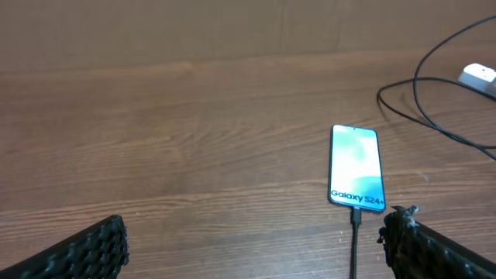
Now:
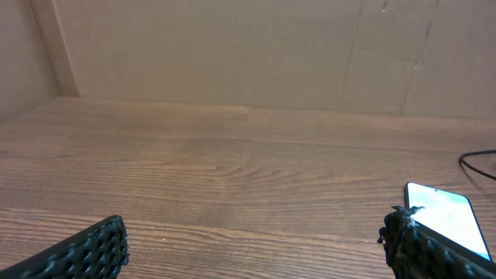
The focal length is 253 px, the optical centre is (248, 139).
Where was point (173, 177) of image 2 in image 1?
[131, 154]
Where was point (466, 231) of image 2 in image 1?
[370, 161]
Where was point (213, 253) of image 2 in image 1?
[180, 216]
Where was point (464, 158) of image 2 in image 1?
[380, 93]
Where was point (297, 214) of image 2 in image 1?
[244, 169]
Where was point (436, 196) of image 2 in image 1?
[354, 134]
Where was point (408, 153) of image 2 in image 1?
[337, 94]
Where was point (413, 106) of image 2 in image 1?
[346, 42]
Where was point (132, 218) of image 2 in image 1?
[104, 201]
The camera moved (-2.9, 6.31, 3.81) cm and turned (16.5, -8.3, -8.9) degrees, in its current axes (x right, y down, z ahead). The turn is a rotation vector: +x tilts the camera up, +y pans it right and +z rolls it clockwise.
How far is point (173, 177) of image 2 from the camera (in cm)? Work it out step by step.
Same point in image 1: (131, 154)
Lens distortion: small
Corrected for the turn = (131, 154) rotated by (-16.5, 8.3, 8.9) degrees = (162, 211)
Shift in y = 211 − 177 = 34 px
Pixels from centre = 211 − 139 = 72 px
Depth = (focal length × move down − pixels from centre × move ahead) / shift = (253 × 6.31 − 72 × 3.81) / 34 = (1596.43 − 274.32) / 34 = 1322.11 / 34 = 38.9 cm
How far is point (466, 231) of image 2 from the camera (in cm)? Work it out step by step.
Same point in image 1: (370, 161)
Lens distortion: small
Corrected for the turn = (370, 161) rotated by (-16.5, 8.3, 8.9) degrees = (420, 270)
Shift in x = 420 − 466 = -46 px
Pixels from centre = 420 − 248 = 172 px
Depth = (focal length × move right − pixels from centre × move ahead) / shift = (253 × (-2.9) − 172 × 3.81) / (-46) = (-733.7 − 655.32) / (-46) = -1389.02 / (-46) = 30.2 cm
